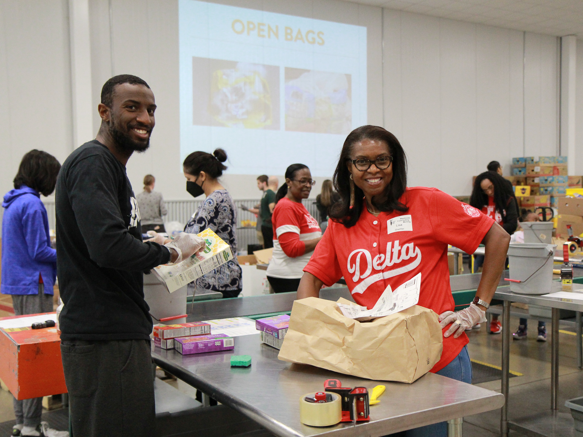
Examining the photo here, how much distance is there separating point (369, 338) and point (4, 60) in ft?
24.0

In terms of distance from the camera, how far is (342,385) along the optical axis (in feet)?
3.96

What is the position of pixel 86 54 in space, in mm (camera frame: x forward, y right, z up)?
(7256, -2778, 2229)

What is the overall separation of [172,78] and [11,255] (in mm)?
5409

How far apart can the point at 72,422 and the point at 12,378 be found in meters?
0.67

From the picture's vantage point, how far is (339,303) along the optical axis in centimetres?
139

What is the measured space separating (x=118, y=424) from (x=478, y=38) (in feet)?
36.8

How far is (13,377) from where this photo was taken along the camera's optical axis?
189 centimetres

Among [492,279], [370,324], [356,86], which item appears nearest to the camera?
[370,324]

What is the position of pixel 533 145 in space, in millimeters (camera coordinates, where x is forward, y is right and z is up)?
(11556, 5352, 1620)

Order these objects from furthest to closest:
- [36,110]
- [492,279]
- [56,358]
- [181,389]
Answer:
[36,110], [181,389], [56,358], [492,279]

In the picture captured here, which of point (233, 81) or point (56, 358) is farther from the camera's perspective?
point (233, 81)

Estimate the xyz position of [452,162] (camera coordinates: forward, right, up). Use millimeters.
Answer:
(10606, 3245, 1139)

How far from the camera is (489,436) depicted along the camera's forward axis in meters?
2.80

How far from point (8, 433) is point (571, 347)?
4223 mm

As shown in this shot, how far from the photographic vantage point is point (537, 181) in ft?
34.7

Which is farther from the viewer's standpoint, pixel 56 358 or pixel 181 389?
pixel 181 389

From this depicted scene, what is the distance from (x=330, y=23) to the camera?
9190 millimetres

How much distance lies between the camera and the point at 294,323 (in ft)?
4.43

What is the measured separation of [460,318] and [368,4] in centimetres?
913

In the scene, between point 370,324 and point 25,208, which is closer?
point 370,324

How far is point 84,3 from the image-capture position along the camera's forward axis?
7253 millimetres

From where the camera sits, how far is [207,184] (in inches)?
117
